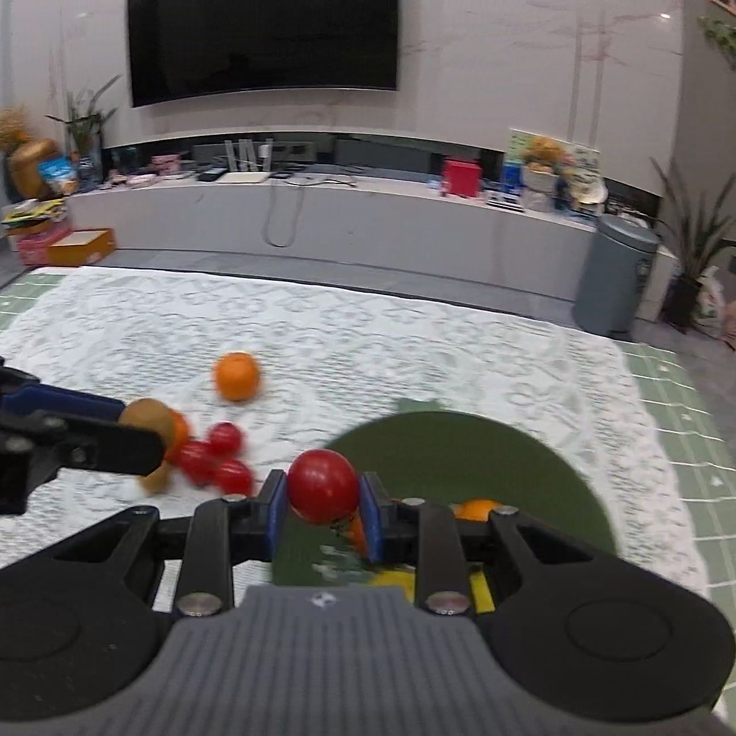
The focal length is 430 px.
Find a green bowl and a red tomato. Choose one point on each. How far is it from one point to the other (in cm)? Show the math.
Green bowl: at (436, 456), depth: about 27.6 cm
Red tomato: at (323, 484), depth: about 14.1 cm
Difference across the image: about 7.7 cm
Depth difference = 27.6 - 14.1 = 13.5 cm
Distance = sqrt(difference across the image^2 + depth difference^2) = sqrt(7.7^2 + 13.5^2) = 15.5 cm
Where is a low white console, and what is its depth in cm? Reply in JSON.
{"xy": [386, 223], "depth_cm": 147.2}
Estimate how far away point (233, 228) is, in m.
1.629
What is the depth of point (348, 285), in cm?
148.2
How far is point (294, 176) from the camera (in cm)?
156.5
